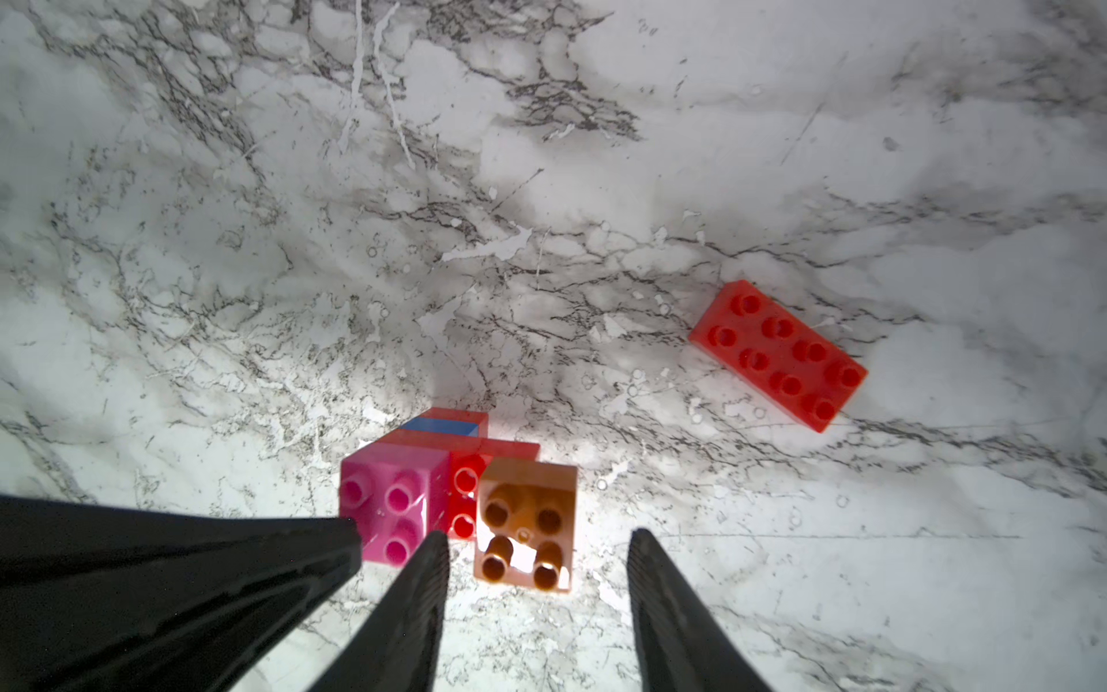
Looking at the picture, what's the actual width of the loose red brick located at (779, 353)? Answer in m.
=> 0.033
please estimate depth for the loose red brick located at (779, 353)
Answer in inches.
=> 6.5
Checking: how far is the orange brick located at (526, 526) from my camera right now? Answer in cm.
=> 12.2
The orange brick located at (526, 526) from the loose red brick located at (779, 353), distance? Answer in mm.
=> 126
